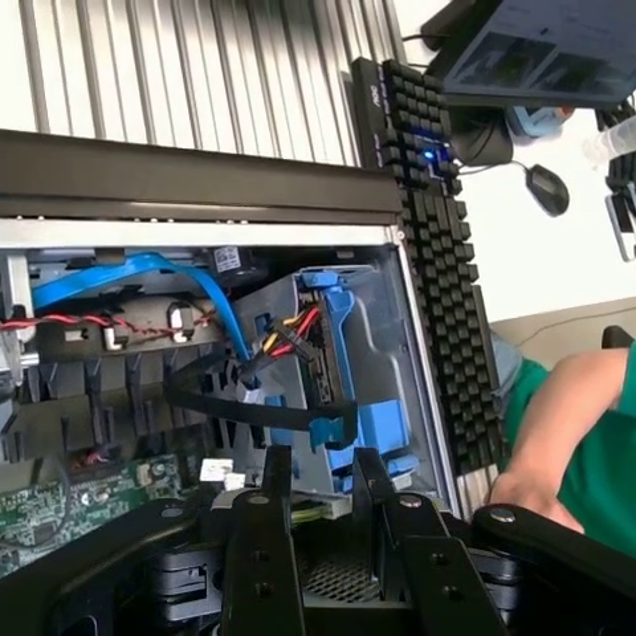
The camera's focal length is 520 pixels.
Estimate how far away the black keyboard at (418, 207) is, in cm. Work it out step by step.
Actual span ≈ 41.4 cm
Endpoints: (391, 62), (468, 472)
Apparent span = √((468 - 391)² + (472 - 62)²) = 417 px
Distance = focal length × actual span / apparent span = 520 × 41.4 / 417 = 51.6 cm
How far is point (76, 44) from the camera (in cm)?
38.6
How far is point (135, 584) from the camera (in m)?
0.094
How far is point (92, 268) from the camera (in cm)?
20.5
